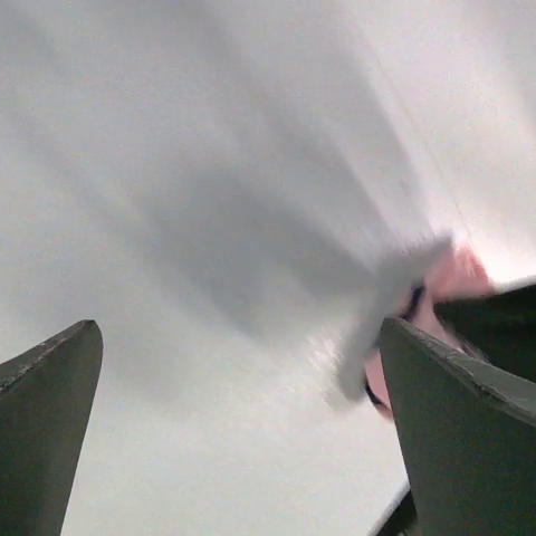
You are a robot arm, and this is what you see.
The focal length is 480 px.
[request] Determine the left-right offset of the pink cloth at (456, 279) from the fingertips.
[reply] 14.8 centimeters right.
[request] Along the tool's pointing axis, how far past the tip is the pink cloth?
[reply] 12.5 centimeters.
